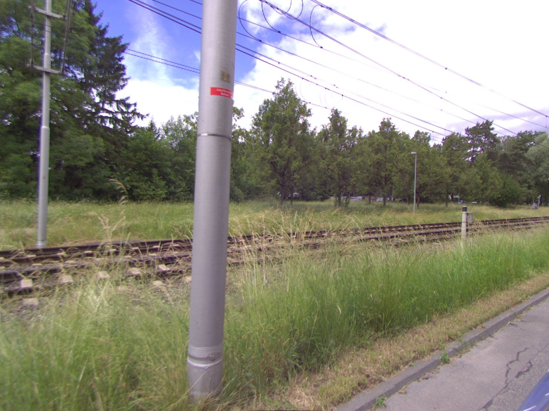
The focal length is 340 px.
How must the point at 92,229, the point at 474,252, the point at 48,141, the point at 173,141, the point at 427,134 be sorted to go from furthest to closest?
1. the point at 427,134
2. the point at 173,141
3. the point at 48,141
4. the point at 92,229
5. the point at 474,252

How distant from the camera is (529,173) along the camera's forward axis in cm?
7753

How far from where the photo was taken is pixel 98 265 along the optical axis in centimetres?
727

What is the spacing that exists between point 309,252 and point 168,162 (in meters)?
23.8

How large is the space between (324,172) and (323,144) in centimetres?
292

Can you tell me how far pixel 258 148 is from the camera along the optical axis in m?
25.2

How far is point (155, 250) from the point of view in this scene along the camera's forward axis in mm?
9777

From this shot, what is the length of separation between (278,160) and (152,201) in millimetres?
9701

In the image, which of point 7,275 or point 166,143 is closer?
point 7,275

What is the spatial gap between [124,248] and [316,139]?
19488 mm

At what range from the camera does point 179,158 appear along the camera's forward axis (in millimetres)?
32071

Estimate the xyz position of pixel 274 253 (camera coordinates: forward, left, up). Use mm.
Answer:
(9860, -7, -1351)

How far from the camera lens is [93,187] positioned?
2805 cm

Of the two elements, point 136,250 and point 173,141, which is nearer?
point 136,250

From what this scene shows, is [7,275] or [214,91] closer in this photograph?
[214,91]

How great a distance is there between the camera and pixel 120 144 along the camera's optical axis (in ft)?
114

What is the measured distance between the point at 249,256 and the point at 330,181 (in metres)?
26.2

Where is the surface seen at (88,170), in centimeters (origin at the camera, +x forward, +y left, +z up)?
(2777, 1486, 271)

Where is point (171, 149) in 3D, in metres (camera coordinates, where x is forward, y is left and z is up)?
(35.92, 10.72, 5.62)

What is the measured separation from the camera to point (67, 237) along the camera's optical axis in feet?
42.6

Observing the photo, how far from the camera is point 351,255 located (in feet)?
30.8

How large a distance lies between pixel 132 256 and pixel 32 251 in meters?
7.04

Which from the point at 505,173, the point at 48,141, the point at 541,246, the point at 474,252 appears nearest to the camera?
the point at 474,252
